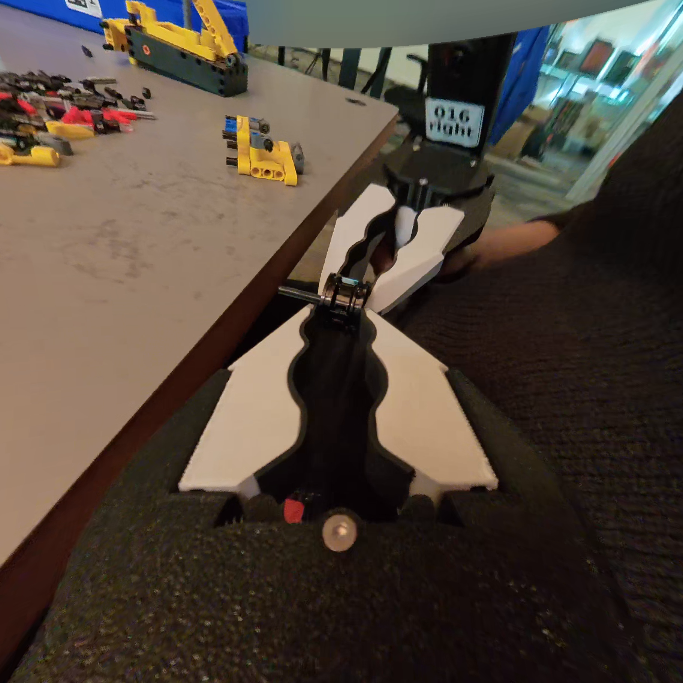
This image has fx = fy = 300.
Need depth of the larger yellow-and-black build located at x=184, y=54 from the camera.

Approx. 0.303 meters

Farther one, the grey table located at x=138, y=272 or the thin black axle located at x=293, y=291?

The thin black axle

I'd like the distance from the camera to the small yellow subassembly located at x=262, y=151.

Approx. 0.216 meters

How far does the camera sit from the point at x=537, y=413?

Approx. 0.131 meters

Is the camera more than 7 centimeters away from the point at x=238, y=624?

Nope

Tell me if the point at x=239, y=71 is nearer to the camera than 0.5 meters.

Yep

